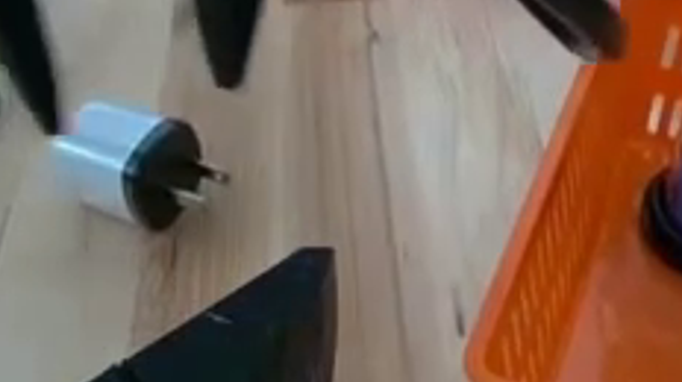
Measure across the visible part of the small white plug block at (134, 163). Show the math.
Physical size ≈ 3.3 cm
Opposite edges: (115, 217), (154, 112)
Size in pixels = √((154 - 115)² + (217 - 112)²) = 112 px
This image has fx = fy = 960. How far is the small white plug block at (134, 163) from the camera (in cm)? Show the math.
Distance from the camera = focal length × physical size / size in pixels = 960 × 3.3 / 112 = 28.3 cm
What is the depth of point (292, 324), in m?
0.086
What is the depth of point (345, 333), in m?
0.273
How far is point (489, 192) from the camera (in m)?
0.313
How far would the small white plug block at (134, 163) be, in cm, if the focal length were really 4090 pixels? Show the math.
Distance from the camera = focal length × physical size / size in pixels = 4090 × 3.3 / 112 = 120.5 cm
